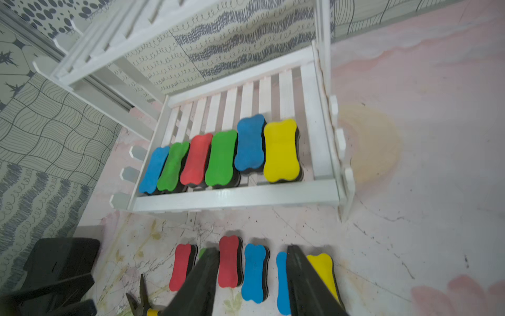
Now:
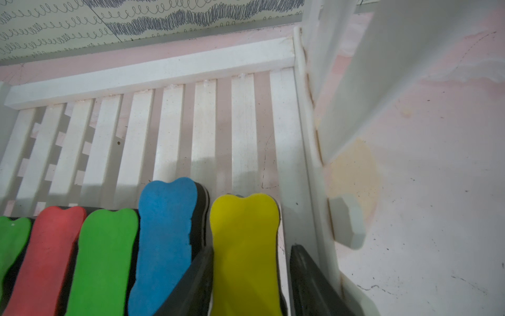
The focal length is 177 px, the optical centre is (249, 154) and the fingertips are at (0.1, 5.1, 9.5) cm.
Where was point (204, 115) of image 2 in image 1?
[264, 92]
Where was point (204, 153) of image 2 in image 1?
[265, 110]
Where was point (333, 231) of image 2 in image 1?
[332, 127]
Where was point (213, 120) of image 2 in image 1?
[269, 94]
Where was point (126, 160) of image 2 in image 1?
[225, 119]
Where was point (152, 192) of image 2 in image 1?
[242, 121]
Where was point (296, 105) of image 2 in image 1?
[315, 78]
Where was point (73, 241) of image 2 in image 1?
[208, 144]
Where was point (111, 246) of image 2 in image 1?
[226, 143]
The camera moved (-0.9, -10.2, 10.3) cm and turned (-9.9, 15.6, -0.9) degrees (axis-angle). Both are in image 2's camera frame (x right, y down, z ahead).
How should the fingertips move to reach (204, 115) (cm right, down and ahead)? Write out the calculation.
In image 1: (264, 92)
Lens distortion: small, but non-square pixels can throw off triangulation
Estimated depth ≈ 14.3 cm
Right of the camera ≈ -3.7 cm
Down from the camera ≈ -3.0 cm
Offset = (right, down, depth) − fingertips = (-3.7, -3.0, 14.3) − (0.1, 5.1, 9.5) = (-3.8, -8.1, 4.8) cm
Is that point where the fingertips would close? no
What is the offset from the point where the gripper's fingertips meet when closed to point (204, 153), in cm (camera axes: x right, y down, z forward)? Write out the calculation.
In image 1: (265, 110)
Lens distortion: small, but non-square pixels can throw off triangulation
Estimated depth ≈ 13.3 cm
Right of the camera = (x − centre x) × depth ÷ focal length = (204 − 249) × 13.3 ÷ 177 = -3.4 cm
Down from the camera = (y − centre y) × depth ÷ focal length = (153 − 154) × 13.3 ÷ 177 = -0.1 cm
Offset = (right, down, depth) − fingertips = (-3.4, -0.1, 13.3) − (0.1, 5.1, 9.5) = (-3.5, -5.2, 3.8) cm
Is that point where the fingertips would close? no
